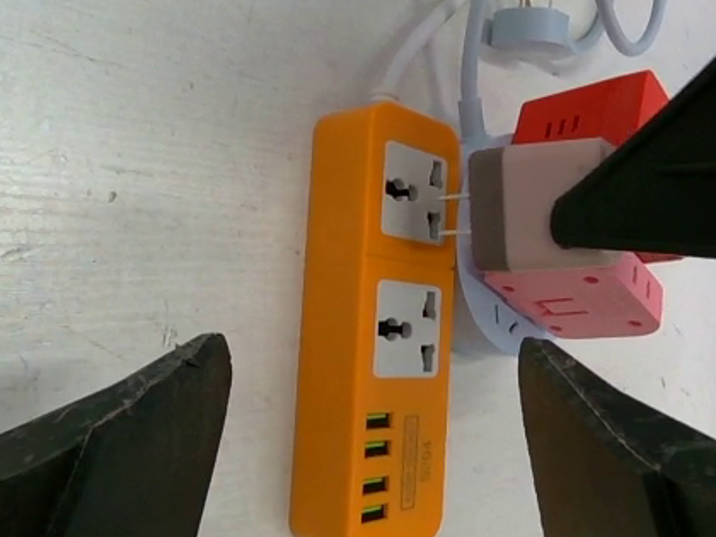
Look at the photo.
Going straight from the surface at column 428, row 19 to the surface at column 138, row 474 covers 252 mm.
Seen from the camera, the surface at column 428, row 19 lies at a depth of 299 mm.
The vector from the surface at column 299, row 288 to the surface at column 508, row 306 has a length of 94 mm.
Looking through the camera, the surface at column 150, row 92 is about 210 mm away.
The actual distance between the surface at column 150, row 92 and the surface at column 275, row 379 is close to 103 mm.
